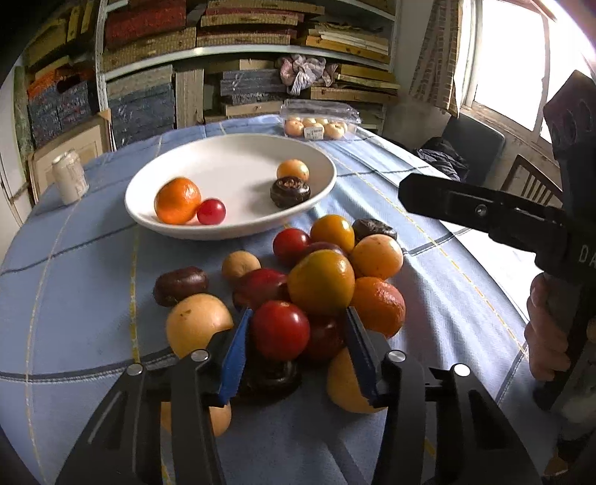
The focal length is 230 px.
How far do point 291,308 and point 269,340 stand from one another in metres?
0.019

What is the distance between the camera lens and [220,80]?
961 millimetres

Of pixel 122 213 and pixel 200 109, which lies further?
pixel 200 109

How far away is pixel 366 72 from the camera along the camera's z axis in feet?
3.684

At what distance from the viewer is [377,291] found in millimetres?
132

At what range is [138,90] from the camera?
29.61 inches

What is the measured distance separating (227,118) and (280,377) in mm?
1357

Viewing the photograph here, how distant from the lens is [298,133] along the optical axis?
44.0 centimetres

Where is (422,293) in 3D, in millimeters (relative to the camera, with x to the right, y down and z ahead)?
(105, 34, 174)

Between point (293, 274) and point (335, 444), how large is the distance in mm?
105

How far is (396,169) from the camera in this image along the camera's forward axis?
369mm

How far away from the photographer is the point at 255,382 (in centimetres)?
10.6

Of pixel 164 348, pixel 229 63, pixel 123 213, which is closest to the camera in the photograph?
pixel 164 348

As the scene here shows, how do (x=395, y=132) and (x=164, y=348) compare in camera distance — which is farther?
(x=395, y=132)

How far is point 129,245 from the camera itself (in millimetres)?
191

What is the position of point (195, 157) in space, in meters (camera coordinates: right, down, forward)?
(-0.160, -0.148, 0.305)

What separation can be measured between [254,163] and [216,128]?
0.884 ft

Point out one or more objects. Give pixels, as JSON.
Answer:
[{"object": "wooden chair", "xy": [529, 179]}]
